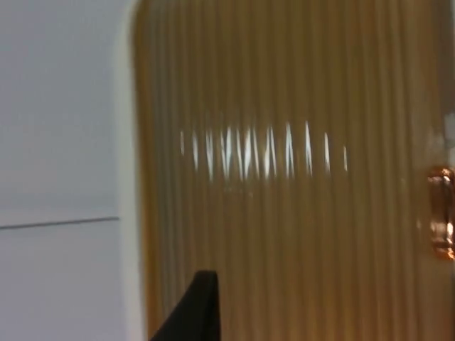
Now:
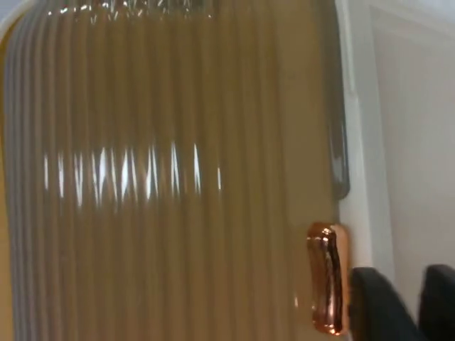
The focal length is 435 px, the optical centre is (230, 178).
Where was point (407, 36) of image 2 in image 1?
out of view
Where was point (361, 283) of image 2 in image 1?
on the gripper
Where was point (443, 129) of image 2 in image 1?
out of view
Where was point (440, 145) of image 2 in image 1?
out of view
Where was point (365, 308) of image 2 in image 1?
on the gripper
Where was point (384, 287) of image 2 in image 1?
on the gripper
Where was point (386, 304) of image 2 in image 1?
on the gripper
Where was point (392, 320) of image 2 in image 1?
on the gripper
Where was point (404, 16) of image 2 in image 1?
out of view
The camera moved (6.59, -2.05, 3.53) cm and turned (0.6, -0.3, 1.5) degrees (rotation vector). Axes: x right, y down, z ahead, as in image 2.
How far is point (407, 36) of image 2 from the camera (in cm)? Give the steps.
In image 1: out of view, so can't triangulate
Depth ≈ 24.7 cm
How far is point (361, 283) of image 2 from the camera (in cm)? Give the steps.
In image 1: it moves with the camera, so can't triangulate
Depth ≈ 13.0 cm
